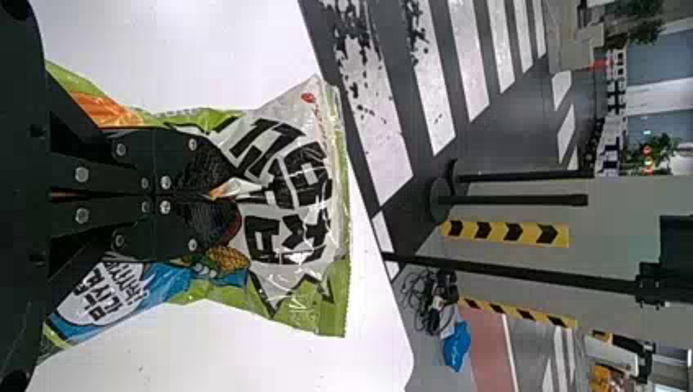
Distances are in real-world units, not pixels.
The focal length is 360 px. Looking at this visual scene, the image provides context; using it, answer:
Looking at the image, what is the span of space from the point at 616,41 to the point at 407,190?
12.644 metres

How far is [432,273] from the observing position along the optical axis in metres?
2.406

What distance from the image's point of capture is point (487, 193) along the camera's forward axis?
2895 mm

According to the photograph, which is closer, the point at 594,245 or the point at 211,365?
the point at 211,365

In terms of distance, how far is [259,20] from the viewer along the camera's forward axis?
449mm

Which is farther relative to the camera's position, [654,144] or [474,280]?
[654,144]

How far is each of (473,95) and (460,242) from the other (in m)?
1.319

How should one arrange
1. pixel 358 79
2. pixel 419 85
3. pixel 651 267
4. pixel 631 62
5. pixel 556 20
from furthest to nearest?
1. pixel 631 62
2. pixel 556 20
3. pixel 419 85
4. pixel 358 79
5. pixel 651 267

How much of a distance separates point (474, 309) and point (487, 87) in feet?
6.622

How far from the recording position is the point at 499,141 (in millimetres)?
3534

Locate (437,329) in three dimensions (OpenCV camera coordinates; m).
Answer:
(0.604, 0.901, 2.358)

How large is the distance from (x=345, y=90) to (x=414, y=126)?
675 mm

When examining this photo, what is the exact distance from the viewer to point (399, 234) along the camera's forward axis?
211.7 centimetres

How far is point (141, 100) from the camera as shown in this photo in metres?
0.345

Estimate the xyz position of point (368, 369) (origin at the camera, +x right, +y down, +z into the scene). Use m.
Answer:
(0.039, 0.312, 0.625)

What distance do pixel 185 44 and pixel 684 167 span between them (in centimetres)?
1351.3

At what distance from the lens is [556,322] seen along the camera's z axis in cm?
227.1

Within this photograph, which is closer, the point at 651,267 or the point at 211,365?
the point at 211,365

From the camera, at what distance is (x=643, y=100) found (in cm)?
1095.2

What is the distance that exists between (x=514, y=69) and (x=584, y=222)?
250.2cm

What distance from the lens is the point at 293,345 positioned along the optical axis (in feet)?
1.619

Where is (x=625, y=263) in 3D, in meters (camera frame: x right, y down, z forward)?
(1.497, 0.374, 1.887)

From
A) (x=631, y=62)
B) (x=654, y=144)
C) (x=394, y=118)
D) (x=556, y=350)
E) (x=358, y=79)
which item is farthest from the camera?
(x=631, y=62)
